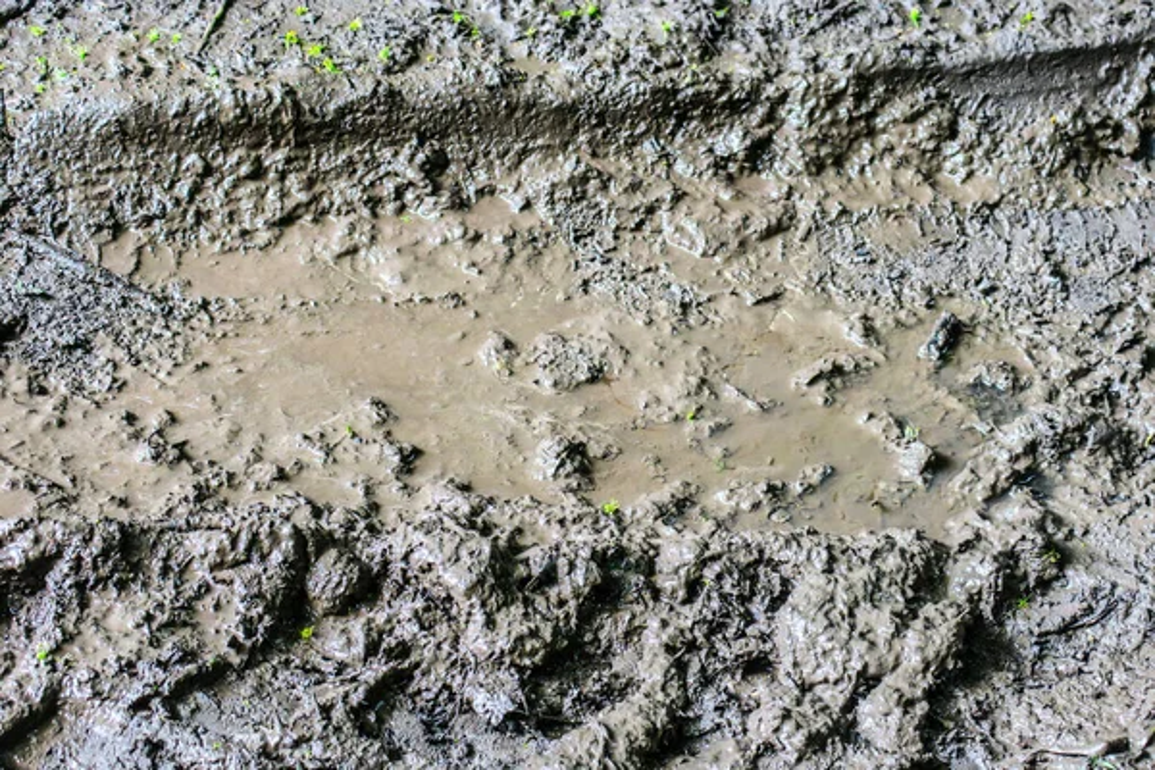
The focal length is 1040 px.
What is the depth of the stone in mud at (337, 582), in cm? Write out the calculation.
Opposite edges: (336, 548), (336, 614)
Physical size ≈ 24.1 cm
Size in the image = 614 - 548 = 66 px
Distance = focal length · physical size / size in the image = 1040 · 24.1 / 66 = 379.8 cm
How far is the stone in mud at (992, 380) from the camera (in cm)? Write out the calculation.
Opposite edges: (969, 374), (1019, 383)
Physical size ≈ 24.6 cm
Size in the image = √((1019 - 969)² + (383 - 374)²) = 51 px
Distance = focal length · physical size / size in the image = 1040 · 24.6 / 51 = 501.6 cm
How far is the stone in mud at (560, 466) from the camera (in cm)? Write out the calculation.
Opposite edges: (535, 462), (592, 462)
Physical size ≈ 24.1 cm
Size in the image = 592 - 535 = 57 px
Distance = focal length · physical size / size in the image = 1040 · 24.1 / 57 = 439.7 cm
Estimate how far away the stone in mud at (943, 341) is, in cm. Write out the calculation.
Opposite edges: (956, 315), (928, 361)
Physical size ≈ 26.5 cm
Size in the image = √((956 - 928)² + (361 - 315)²) = 54 px
Distance = focal length · physical size / size in the image = 1040 · 26.5 / 54 = 510.4 cm
